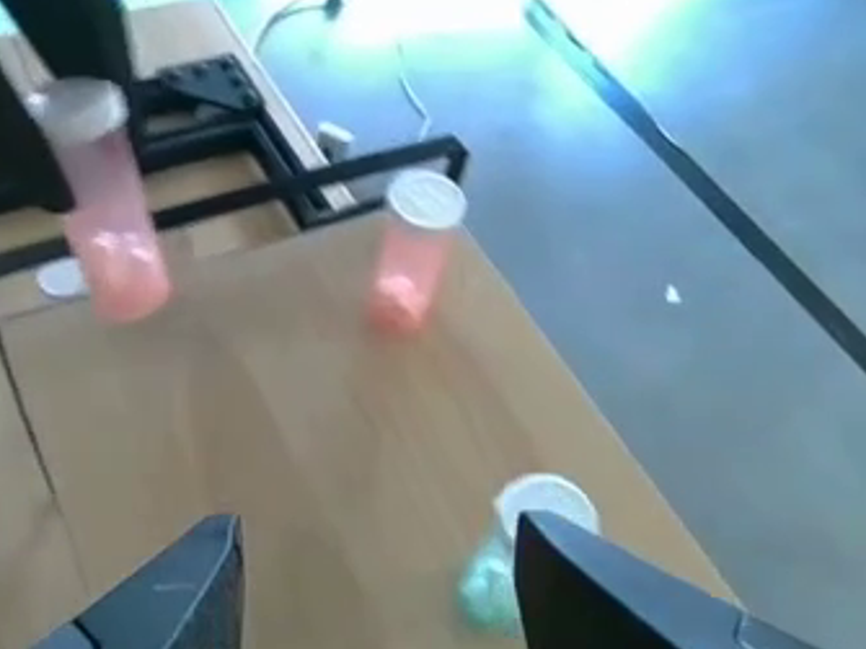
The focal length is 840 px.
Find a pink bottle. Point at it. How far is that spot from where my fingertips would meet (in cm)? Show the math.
Where the fingertips would meet: pixel (395, 542), depth ≈ 10.9 cm
Pink bottle: pixel (81, 112), depth ≈ 20.7 cm
Ahead = object depth - fingertip depth = 20.7 - 10.9 = 9.8 cm
Right of the fingertips ≈ -6.8 cm
Down from the fingertips ≈ -9.0 cm
Total distance = √(ahead² + right² + down²) = √(9.8² + (-6.8)² + (-9.0)²) = 14.9 cm
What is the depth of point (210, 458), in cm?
29.7
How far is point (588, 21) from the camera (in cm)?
222.2
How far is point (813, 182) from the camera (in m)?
1.94
